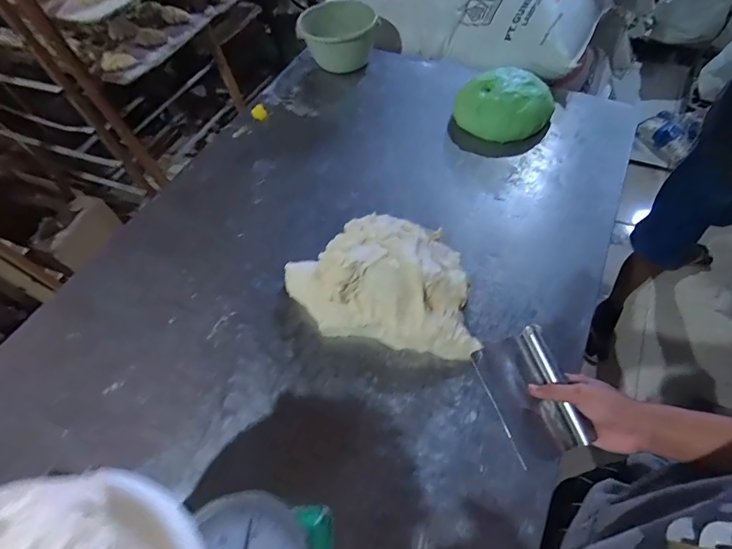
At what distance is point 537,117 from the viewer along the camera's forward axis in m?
0.85

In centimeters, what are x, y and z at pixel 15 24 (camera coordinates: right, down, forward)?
(-95.4, -68.9, 127.1)

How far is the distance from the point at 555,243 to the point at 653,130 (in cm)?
162.9

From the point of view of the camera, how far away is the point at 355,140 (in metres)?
0.91

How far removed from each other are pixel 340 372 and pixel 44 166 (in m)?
1.92

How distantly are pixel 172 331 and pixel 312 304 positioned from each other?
24.5cm

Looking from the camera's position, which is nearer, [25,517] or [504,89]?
[25,517]

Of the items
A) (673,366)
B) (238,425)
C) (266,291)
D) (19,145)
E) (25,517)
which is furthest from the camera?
(19,145)

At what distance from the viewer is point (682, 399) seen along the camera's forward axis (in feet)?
4.41

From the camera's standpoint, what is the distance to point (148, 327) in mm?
756

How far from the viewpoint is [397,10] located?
1196mm

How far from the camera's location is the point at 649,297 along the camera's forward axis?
1.51 meters

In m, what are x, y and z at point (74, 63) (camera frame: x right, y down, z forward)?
(-0.872, -0.639, 1.378)

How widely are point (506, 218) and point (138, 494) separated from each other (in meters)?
0.69

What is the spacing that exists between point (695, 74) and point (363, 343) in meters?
2.53

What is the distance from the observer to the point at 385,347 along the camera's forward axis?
26.97 inches

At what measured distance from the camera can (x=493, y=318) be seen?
0.68 m

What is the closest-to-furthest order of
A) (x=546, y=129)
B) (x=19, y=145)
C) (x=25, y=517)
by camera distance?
(x=25, y=517)
(x=546, y=129)
(x=19, y=145)

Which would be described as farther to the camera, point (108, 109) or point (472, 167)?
point (108, 109)

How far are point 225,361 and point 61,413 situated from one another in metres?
0.25

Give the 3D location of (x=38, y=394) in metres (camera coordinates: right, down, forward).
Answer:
(-0.504, 0.187, 0.716)

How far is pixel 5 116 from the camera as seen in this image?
6.116ft
